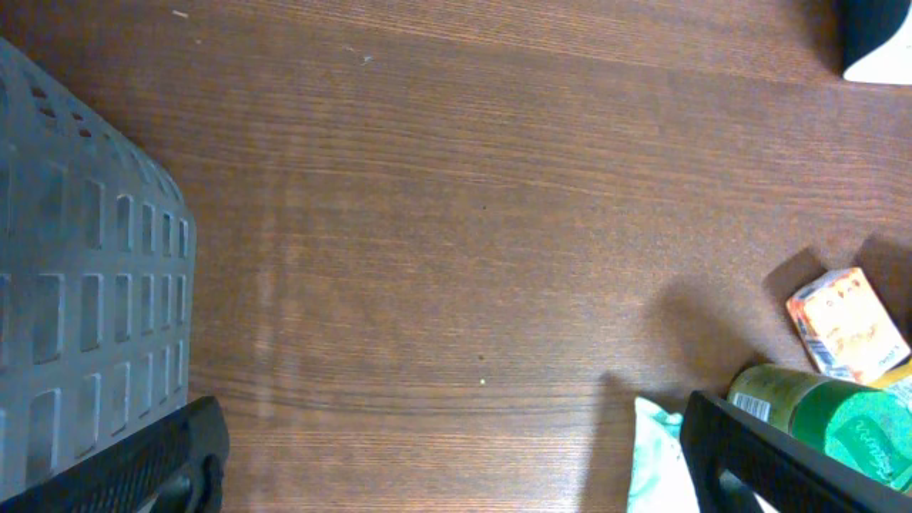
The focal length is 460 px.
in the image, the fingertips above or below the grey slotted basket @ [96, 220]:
below
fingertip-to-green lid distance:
11.7 inches
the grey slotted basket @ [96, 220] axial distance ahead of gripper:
3.7 inches
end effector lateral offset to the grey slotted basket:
5.5 inches to the left
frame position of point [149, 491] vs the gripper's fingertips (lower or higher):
lower
